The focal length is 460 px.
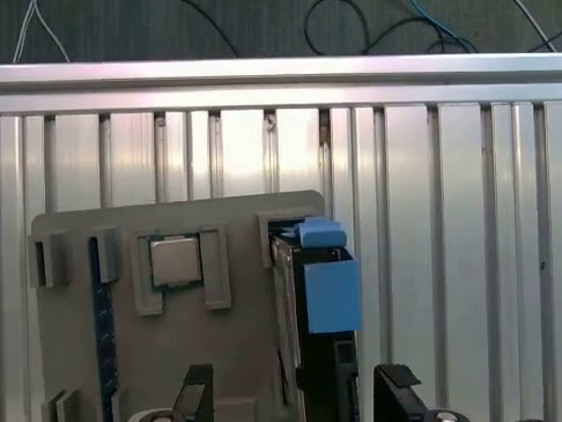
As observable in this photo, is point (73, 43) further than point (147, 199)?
Yes

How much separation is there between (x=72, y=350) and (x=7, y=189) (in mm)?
126

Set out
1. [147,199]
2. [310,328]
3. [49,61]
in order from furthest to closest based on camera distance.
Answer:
[49,61]
[147,199]
[310,328]

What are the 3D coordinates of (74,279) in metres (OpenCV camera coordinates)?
(-0.144, 0.048, 0.316)

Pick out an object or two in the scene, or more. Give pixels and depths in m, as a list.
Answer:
- disk (320, 300): 0.173 m
- processor chip (176, 263): 0.311 m
- grey holder tray (235, 352): 0.321 m

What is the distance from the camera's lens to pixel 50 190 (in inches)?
12.95

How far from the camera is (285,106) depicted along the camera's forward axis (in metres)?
0.34

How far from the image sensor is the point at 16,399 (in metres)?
0.32

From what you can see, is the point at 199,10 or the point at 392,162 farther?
the point at 199,10

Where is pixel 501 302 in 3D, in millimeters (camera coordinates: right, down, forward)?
(162, 67, 342)

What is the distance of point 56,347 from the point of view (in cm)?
31.6

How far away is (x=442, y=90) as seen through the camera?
34.0 cm

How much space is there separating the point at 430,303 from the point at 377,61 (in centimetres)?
18.1

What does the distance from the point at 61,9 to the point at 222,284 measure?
1.15m

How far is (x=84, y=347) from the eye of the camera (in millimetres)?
316

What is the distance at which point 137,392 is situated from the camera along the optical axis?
12.43 inches

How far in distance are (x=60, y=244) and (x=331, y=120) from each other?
0.21 metres

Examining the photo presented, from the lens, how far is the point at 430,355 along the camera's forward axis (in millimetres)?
338
